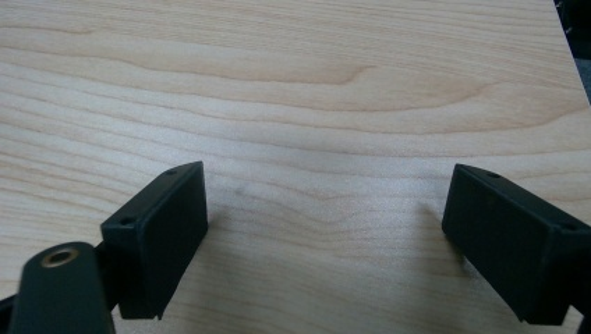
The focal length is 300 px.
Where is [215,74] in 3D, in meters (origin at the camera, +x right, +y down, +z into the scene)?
(-0.035, -0.041, 0.134)

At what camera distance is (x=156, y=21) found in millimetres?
152

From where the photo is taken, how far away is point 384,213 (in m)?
0.105

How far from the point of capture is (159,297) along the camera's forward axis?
65 mm

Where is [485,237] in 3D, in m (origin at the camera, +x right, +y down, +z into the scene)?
(0.047, 0.017, 0.074)

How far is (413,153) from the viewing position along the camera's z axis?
0.378 feet

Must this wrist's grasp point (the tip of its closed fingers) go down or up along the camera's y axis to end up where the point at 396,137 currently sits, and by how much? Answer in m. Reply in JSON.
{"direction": "up", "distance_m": 0.018}

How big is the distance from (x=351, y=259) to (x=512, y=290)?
0.142 ft

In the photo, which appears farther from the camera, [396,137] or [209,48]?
[209,48]

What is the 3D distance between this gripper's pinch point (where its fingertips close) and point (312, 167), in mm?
7

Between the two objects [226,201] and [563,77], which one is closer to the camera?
[226,201]

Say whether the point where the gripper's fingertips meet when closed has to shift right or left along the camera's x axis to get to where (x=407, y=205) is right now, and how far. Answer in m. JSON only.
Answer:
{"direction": "right", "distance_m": 0.031}

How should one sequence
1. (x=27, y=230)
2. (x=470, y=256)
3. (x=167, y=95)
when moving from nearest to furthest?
(x=470, y=256) → (x=27, y=230) → (x=167, y=95)

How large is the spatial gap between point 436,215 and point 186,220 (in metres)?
0.082

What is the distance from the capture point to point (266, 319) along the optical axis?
9.0 centimetres

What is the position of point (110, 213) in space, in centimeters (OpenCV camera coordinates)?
(-6.4, 1.6, 10.5)

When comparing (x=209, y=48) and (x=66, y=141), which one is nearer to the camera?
(x=66, y=141)

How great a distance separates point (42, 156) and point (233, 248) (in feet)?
0.278

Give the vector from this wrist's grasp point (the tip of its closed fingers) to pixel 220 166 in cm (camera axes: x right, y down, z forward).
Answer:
(-3.7, -0.7, 0.1)

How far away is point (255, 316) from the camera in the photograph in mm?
90

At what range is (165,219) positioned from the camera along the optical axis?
2.60 inches

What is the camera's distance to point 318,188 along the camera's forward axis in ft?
0.358

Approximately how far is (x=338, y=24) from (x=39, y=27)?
0.149 meters

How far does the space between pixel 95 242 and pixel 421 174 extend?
116 mm

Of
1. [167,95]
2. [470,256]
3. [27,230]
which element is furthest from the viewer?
[167,95]

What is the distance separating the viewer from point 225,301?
0.092 metres

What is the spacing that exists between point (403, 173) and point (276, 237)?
0.170ft
